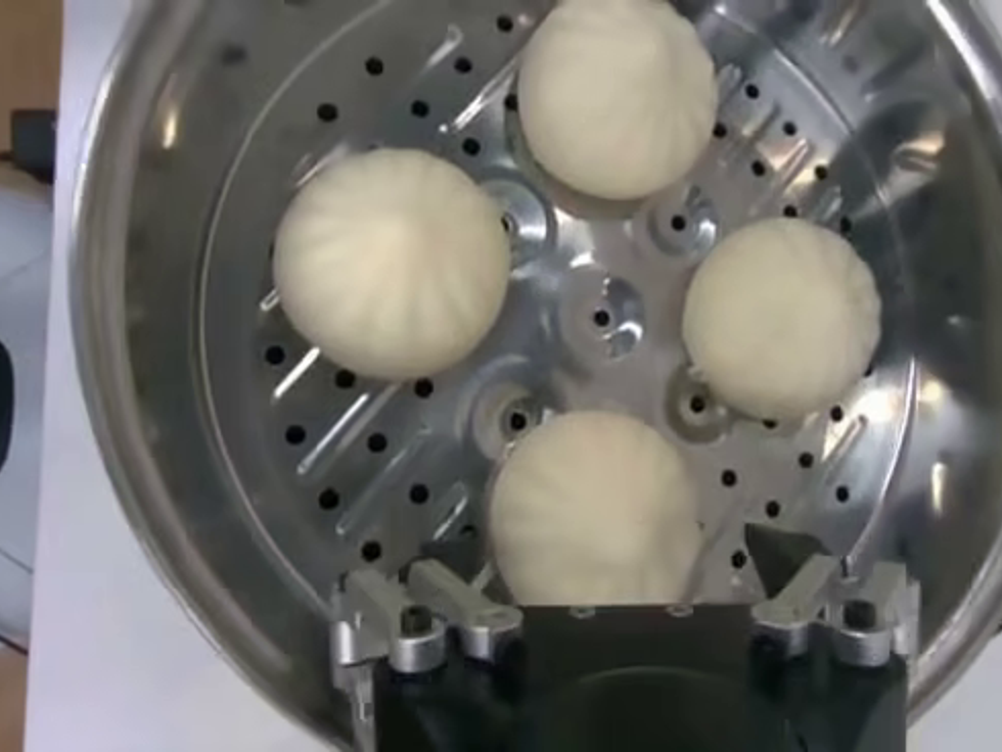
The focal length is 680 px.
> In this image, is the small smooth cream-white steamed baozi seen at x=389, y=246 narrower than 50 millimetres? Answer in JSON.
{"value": false}
